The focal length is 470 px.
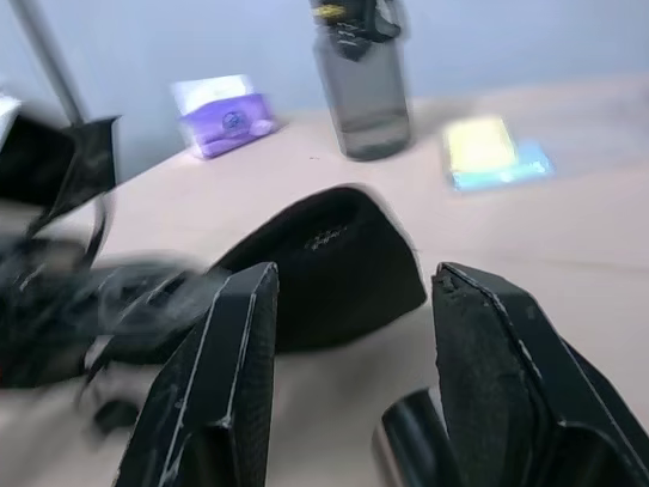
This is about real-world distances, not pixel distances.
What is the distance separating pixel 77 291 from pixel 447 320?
124 millimetres

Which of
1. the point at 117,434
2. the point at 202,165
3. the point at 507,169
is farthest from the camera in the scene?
the point at 202,165

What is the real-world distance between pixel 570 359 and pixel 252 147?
24.78 inches

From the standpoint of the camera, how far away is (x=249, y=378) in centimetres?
6.8

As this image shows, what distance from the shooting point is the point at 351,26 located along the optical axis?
1.437ft

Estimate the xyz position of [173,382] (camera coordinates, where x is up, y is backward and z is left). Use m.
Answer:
(-0.019, -0.065, 0.021)

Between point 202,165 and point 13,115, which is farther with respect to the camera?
point 202,165

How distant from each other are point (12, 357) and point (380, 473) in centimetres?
13.7

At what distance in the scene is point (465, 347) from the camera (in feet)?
0.27

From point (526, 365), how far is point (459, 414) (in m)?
0.02

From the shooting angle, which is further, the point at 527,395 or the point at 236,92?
the point at 236,92

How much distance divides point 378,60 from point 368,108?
46 mm

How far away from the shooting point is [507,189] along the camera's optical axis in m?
0.36

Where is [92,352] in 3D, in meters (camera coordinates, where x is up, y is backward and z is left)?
(-0.037, -0.155, 0.078)

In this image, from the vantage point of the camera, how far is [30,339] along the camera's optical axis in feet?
0.50

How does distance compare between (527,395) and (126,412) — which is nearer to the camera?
(527,395)

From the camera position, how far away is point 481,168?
37.7cm

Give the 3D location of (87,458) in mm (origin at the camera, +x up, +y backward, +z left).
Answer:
(-108, -230, 118)

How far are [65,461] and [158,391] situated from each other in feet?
0.72

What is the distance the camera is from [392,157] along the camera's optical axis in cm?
48.5

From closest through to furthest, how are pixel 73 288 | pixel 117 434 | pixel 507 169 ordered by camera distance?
pixel 73 288 < pixel 117 434 < pixel 507 169

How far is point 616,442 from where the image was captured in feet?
0.20

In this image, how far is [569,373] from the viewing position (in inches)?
2.55
